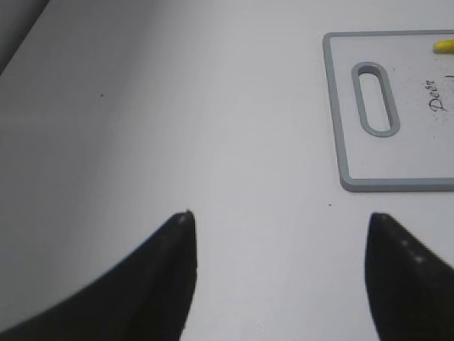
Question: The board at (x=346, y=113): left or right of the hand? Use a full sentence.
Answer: To line up with the board at (x=346, y=113), the gripper must shift right.

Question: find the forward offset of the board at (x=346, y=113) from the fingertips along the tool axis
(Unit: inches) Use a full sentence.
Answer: The gripper's remaining advance to be level with the board at (x=346, y=113) is 12.6 inches.

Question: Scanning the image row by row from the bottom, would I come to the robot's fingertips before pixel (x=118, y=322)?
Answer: No.

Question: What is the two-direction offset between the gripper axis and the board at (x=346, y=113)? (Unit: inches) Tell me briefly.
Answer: Shift 2.9 inches to the right and 2.4 inches down.

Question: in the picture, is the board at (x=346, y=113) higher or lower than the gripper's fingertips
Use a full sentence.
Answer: The board at (x=346, y=113) is higher in the picture.

